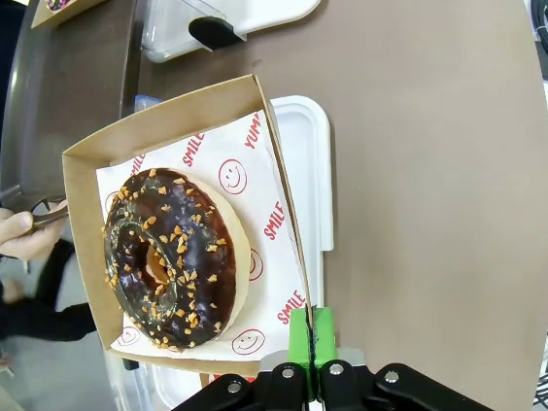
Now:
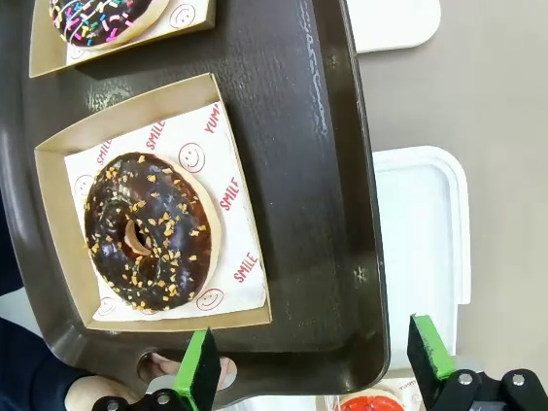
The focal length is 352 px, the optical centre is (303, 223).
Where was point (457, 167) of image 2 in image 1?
[318, 111]
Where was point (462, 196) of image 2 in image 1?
[322, 137]
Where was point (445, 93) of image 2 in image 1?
[326, 55]
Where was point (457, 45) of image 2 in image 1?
[343, 15]
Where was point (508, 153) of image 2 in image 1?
[386, 103]
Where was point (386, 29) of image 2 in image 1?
[281, 10]
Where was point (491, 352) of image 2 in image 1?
[373, 325]
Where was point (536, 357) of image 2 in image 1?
[435, 347]
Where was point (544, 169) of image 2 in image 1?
[429, 119]
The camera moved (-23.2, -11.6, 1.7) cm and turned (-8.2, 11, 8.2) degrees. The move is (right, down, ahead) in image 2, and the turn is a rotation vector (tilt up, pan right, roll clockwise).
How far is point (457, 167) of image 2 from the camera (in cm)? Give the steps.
Same point in image 1: (318, 111)
Lens distortion: too large to triangulate
Depth by eye ≈ 33.5 cm
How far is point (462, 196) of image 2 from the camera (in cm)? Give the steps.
Same point in image 1: (322, 137)
Lens distortion: too large to triangulate
Depth by eye ≈ 34.0 cm
